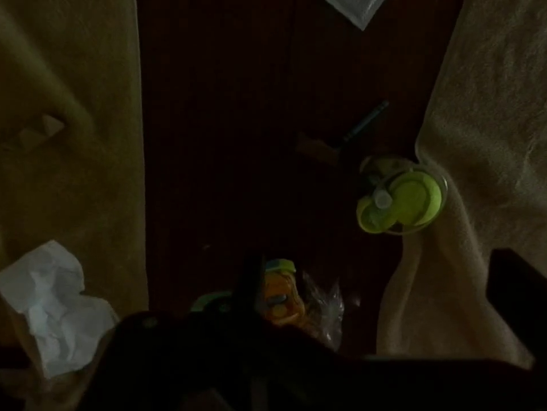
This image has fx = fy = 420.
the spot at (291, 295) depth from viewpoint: 59.5 cm
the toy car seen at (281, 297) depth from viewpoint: 60.0 cm
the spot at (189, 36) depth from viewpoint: 46.3 cm
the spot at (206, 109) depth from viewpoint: 50.4 cm
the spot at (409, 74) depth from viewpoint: 51.3 cm
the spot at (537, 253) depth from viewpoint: 69.6 cm
